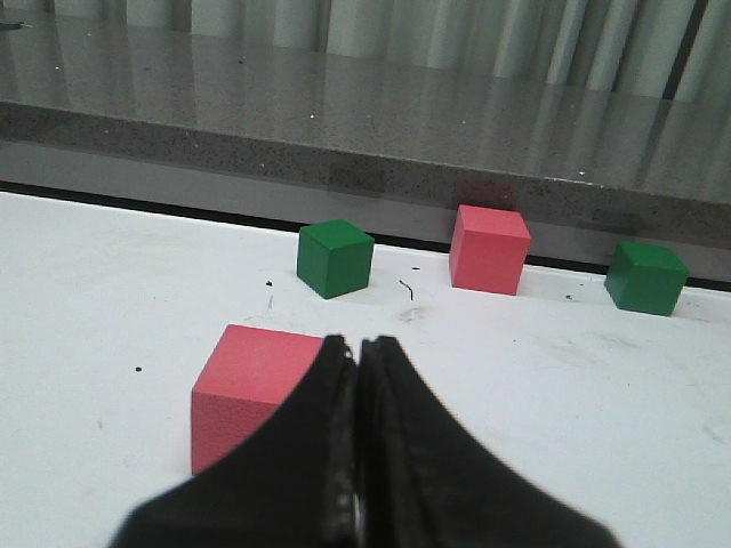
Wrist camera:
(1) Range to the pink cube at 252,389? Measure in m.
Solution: It's 0.283m away.
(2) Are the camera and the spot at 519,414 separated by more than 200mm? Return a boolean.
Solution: True
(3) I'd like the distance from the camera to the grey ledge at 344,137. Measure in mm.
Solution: I'd say 586mm.
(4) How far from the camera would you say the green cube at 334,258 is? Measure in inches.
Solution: Looks like 18.2in.
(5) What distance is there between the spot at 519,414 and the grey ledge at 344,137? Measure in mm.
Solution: Estimated: 333mm.
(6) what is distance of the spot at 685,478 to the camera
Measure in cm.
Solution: Maybe 34.5cm.
